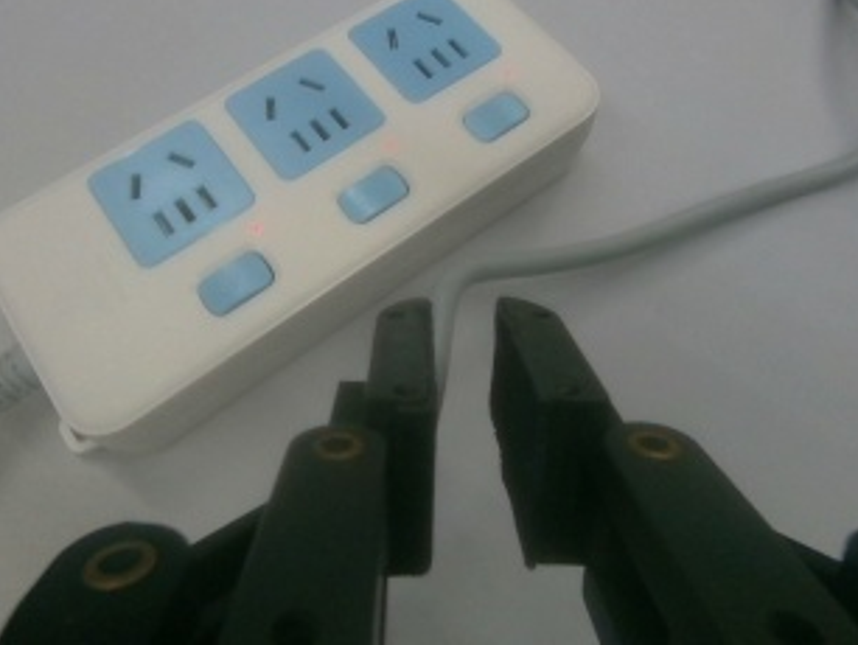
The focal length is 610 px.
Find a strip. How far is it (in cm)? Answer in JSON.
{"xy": [293, 211], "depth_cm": 15.8}
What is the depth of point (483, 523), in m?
0.16
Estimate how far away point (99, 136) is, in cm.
20.1
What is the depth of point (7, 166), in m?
0.20
